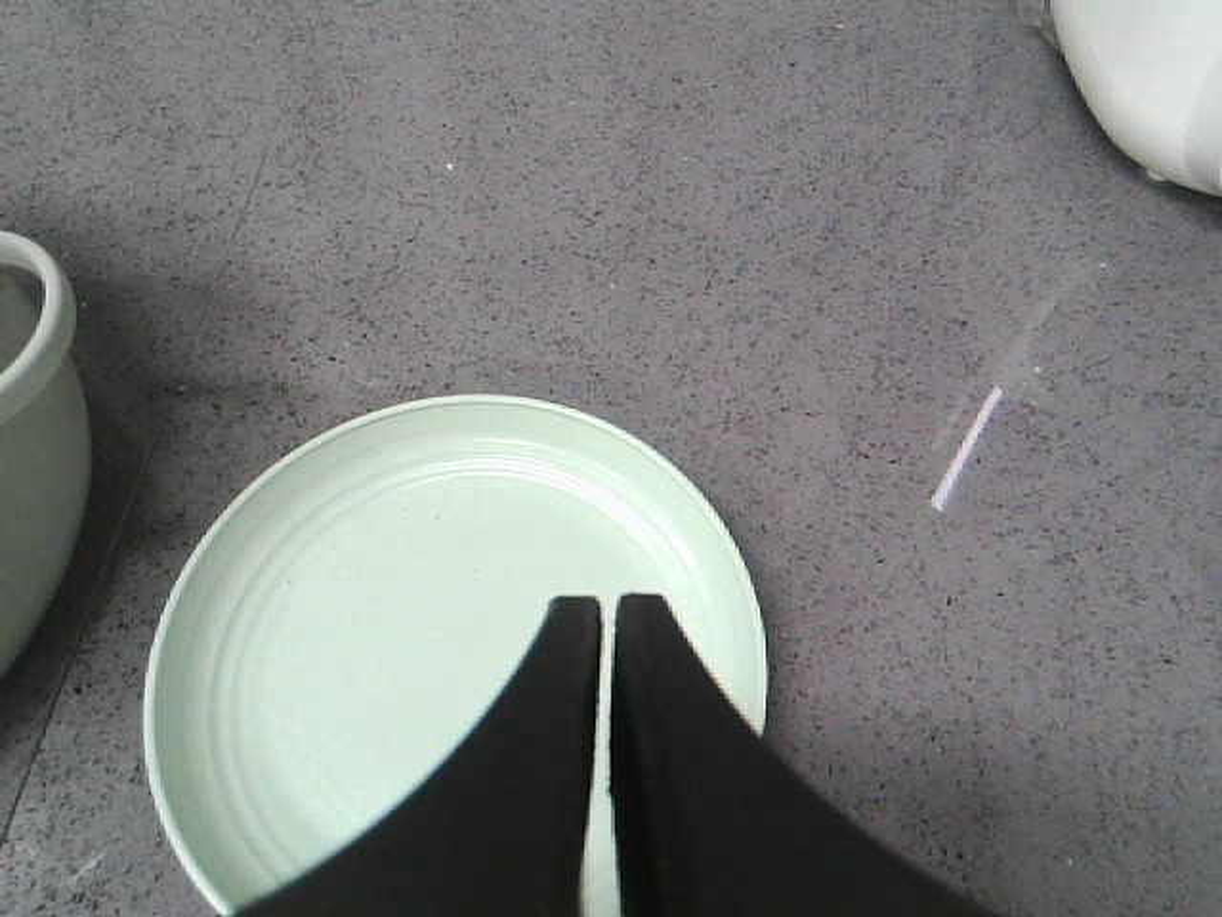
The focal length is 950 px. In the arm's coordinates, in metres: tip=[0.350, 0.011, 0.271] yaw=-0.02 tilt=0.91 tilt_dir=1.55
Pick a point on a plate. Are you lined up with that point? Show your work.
Plate: pixel (358, 606)
Spot straight below the gripper: (582, 869)
Gap right in the picture ~ -0.083 m
Gap up in the picture ~ 0.083 m
Picture right, in the arm's axes = (cos(yaw), sin(yaw)) = (cos(-0.02), sin(-0.02)) = (1.000, -0.020)
Picture up, in the arm's axes = (-sin(yaw), cos(yaw)) = (0.020, 1.000)
Move = gap right * picture right + gap up * picture up = -0.083 * (1.000, -0.020) + 0.083 * (0.020, 1.000) = (-0.081, 0.085) m
Goal = tip + move = (0.350, 0.011) + (-0.081, 0.085) = (0.269, 0.096) m
Length of the move = sqrt((-0.081)**2 + 0.085**2) = 0.117 m
Lined up (within 0.02 m)? 0.117 >= 0.02, so no
